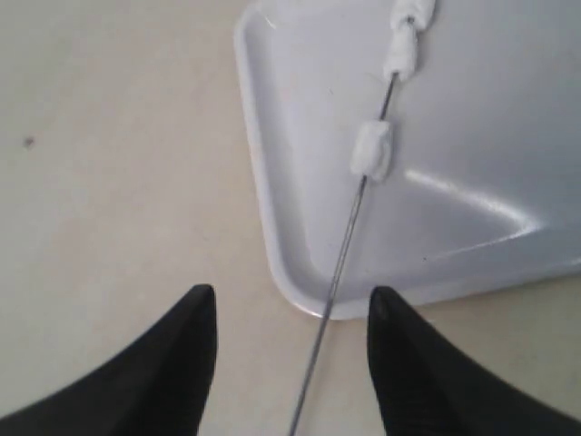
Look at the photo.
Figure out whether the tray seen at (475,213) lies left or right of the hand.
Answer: Right.
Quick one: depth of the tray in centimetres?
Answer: Around 20.1 cm.
